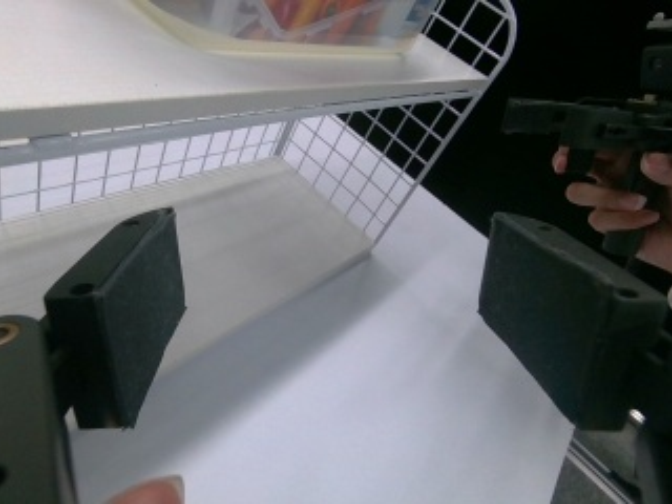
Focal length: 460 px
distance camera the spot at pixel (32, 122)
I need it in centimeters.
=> roughly 10.7 centimeters
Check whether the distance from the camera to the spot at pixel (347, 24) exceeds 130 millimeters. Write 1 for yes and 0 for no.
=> 1
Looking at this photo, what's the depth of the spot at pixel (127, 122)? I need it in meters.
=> roughly 0.128 meters
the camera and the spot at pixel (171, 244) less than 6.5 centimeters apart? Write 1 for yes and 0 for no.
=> 0
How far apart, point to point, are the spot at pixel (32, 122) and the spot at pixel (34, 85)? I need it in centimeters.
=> roughly 1.2 centimeters
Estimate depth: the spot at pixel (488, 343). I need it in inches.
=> roughly 18.5 inches
